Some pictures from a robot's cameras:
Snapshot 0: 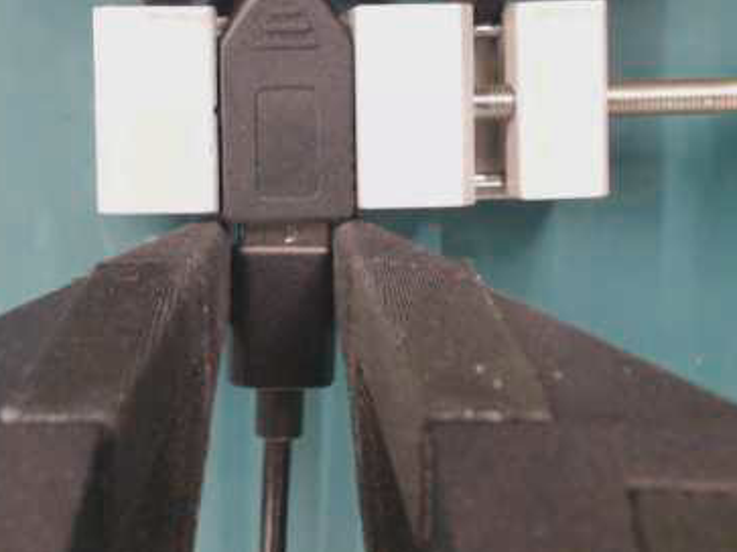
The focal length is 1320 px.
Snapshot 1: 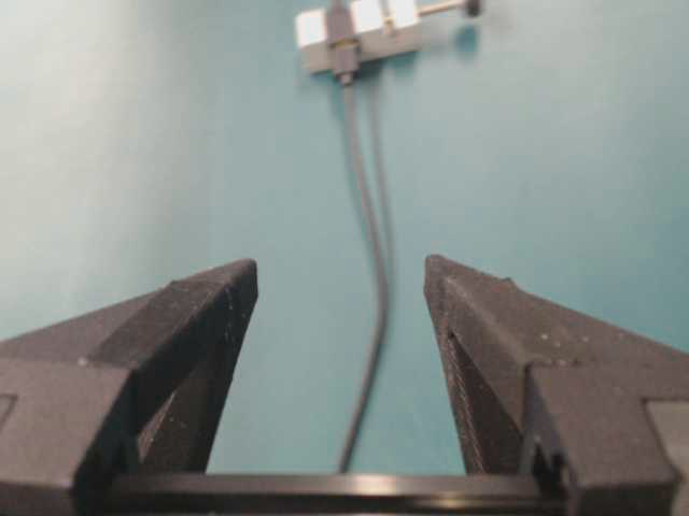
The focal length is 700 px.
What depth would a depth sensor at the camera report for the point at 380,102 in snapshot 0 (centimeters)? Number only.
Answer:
14
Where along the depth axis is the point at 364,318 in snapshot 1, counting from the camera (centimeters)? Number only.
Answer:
31
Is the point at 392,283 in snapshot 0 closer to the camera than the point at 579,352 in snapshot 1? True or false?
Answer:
false
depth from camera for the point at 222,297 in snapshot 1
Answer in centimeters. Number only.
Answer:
13
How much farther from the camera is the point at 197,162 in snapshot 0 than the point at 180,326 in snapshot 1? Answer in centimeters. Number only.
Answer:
3
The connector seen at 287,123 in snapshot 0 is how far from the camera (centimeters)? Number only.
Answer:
14
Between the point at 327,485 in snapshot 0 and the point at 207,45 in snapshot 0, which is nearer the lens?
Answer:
point at 207,45 in snapshot 0
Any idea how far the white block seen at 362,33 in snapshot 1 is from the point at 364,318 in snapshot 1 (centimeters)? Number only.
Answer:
16
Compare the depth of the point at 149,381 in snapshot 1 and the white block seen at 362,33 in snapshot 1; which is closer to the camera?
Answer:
point at 149,381 in snapshot 1
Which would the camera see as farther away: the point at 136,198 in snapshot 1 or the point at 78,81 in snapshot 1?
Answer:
point at 78,81 in snapshot 1
